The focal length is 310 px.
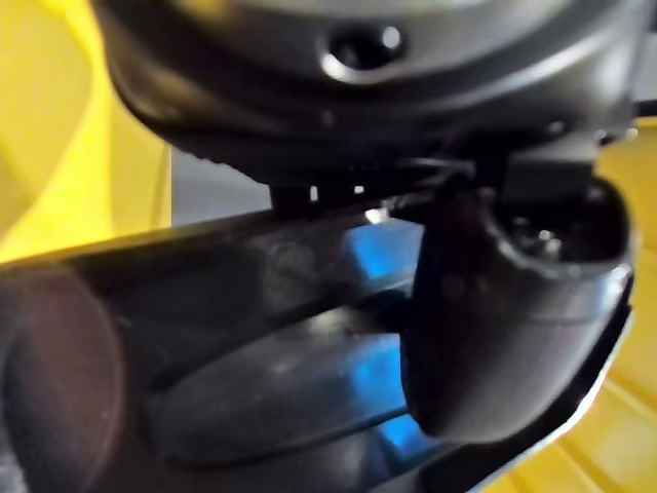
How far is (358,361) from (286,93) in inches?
3.05

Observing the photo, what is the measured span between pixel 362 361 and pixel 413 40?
84 millimetres

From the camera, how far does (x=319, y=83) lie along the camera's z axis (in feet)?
0.17

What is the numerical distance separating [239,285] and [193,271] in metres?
0.01

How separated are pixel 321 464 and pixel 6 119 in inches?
11.45

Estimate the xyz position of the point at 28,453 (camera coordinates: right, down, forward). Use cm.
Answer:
(-7.4, 4.5, 7.0)

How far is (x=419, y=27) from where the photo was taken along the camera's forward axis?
0.04 meters

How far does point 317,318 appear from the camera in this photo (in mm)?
88

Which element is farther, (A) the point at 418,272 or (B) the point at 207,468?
(B) the point at 207,468

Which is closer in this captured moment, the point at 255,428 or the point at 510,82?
the point at 510,82

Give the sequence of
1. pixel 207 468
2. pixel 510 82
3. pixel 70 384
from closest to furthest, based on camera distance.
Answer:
pixel 510 82, pixel 70 384, pixel 207 468

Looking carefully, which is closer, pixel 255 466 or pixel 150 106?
pixel 150 106

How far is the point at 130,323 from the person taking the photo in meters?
0.07

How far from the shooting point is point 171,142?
6.3 centimetres

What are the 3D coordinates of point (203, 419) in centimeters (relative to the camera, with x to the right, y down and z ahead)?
(-4.0, 4.5, 8.8)

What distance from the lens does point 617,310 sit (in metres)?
0.10

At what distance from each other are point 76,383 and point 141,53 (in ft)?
0.23

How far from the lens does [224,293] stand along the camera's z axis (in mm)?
77

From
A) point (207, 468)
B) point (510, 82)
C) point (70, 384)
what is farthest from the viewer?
point (207, 468)

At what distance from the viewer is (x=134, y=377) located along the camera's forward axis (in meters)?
0.07

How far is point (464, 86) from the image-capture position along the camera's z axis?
4.8 cm

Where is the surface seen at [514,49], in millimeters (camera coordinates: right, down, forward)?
(25, -31, 44)

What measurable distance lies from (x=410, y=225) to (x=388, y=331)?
0.03m
